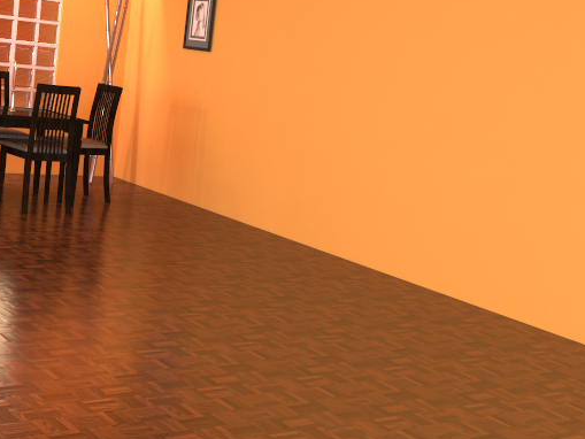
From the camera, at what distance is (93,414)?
3.06 meters

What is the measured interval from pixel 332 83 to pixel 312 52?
0.96ft

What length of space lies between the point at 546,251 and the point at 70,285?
7.32ft

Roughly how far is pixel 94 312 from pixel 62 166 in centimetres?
270

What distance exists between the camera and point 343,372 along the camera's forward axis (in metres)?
3.80

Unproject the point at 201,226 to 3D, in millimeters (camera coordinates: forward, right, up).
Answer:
(6509, -582, -47)

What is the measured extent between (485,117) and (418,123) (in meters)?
0.47

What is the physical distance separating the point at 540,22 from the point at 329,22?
160cm

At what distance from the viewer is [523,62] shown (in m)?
4.99

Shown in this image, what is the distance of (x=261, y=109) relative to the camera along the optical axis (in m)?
6.72

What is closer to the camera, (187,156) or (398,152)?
(398,152)

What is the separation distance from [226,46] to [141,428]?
174 inches

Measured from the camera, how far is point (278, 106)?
6.56 metres

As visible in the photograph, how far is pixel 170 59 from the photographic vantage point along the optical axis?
25.1ft

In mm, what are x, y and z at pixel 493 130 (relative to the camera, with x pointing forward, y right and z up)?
(5141, 1007, 447)

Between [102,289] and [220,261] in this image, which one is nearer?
[102,289]

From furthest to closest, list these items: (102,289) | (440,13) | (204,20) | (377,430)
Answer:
1. (204,20)
2. (440,13)
3. (102,289)
4. (377,430)

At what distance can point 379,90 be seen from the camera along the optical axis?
19.1 ft

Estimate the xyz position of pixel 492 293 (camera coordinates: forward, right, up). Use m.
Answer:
(5.14, 1.00, -0.37)

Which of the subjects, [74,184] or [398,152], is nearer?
[398,152]

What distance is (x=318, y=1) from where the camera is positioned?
624 cm

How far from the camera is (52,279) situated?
183 inches

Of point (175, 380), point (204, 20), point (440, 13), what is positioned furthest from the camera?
point (204, 20)
